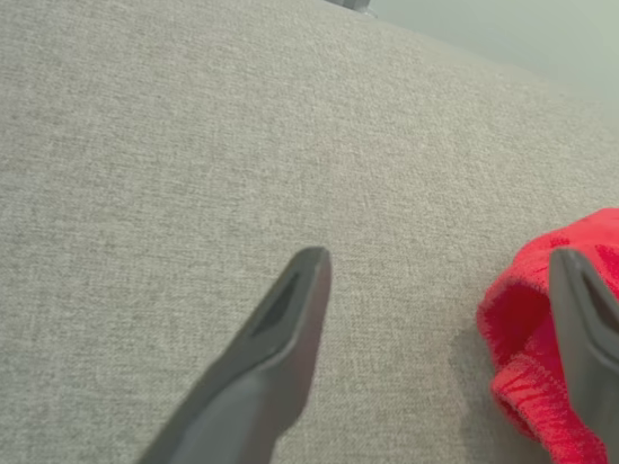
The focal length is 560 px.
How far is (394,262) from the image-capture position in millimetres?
217

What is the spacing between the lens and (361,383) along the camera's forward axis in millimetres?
179

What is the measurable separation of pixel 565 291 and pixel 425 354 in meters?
0.109

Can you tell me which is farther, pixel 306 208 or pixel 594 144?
pixel 594 144

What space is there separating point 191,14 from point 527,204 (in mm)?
202

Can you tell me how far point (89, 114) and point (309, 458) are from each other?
0.494 feet

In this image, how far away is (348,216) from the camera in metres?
0.227

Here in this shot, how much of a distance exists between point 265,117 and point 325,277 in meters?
0.167

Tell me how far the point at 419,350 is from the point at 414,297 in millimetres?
23

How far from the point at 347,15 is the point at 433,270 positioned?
0.248 metres

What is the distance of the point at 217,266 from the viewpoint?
0.193 meters

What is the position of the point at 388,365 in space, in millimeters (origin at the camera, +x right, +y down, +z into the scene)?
(27, 45, 185)

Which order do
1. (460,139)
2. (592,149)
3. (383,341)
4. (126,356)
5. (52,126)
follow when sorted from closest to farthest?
1. (126,356)
2. (383,341)
3. (52,126)
4. (460,139)
5. (592,149)

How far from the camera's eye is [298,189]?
0.752ft

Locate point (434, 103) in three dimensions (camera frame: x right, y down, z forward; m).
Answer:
(0.074, -0.077, 0.321)

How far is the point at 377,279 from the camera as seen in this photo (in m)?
0.209

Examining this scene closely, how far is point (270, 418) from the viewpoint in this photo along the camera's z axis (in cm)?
7.8

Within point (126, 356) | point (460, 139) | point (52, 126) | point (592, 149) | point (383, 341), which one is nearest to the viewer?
point (126, 356)

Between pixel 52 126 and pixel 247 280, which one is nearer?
pixel 247 280

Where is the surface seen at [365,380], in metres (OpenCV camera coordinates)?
(0.019, 0.049, 0.180)

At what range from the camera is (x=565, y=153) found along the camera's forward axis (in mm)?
330

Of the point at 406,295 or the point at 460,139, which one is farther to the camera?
the point at 460,139

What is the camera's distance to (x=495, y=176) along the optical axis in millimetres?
283
